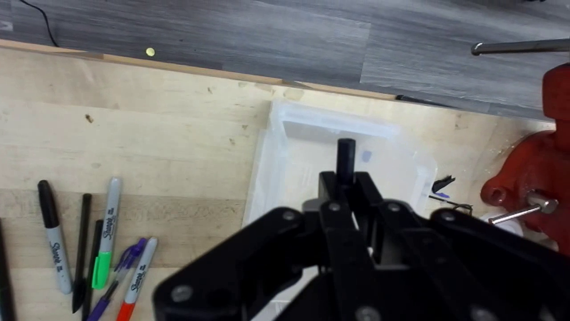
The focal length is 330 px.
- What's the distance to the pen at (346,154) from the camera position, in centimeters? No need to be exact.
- Maybe 17 cm.
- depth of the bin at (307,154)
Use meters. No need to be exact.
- Roughly 0.39 m.
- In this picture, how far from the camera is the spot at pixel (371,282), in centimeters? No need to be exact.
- Looks like 8 cm.
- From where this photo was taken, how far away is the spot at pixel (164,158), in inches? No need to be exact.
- I'd say 14 in.
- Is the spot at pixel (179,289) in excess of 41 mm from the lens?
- Yes
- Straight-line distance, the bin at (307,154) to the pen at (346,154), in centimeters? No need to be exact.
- Roughly 21 cm.
